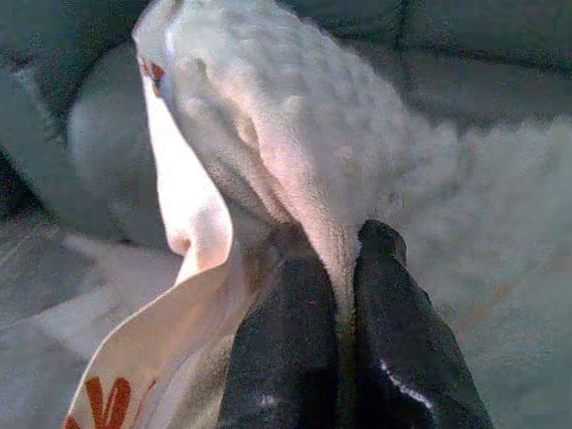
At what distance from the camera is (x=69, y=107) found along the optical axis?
606 mm

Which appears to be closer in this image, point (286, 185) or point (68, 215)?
point (286, 185)

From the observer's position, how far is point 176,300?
9.0 cm

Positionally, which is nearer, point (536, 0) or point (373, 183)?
point (373, 183)

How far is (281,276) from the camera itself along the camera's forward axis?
0.070m

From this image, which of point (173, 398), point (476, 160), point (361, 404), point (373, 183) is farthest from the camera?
point (476, 160)

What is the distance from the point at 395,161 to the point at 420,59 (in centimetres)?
91.5

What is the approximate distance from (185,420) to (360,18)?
991 millimetres

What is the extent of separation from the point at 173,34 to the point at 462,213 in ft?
0.335

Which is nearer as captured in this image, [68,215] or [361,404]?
[361,404]

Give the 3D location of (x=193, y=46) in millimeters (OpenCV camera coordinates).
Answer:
(-27, -49, 119)

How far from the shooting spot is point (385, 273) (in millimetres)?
68

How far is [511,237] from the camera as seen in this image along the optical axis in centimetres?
11.1

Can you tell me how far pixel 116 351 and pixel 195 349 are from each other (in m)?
0.016

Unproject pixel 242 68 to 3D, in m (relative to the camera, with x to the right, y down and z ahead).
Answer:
(-0.011, -0.038, 0.107)

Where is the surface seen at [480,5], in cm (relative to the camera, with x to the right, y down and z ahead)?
(43.9, -47.0, 90.1)

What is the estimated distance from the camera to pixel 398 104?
0.128m

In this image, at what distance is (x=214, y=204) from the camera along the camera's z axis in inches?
3.82

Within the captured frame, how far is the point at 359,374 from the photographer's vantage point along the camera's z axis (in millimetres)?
61

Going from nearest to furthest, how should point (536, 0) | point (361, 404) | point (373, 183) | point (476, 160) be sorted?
1. point (361, 404)
2. point (373, 183)
3. point (476, 160)
4. point (536, 0)

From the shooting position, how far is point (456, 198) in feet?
0.380

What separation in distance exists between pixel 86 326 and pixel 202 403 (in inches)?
34.59

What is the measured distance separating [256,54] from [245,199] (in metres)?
0.044
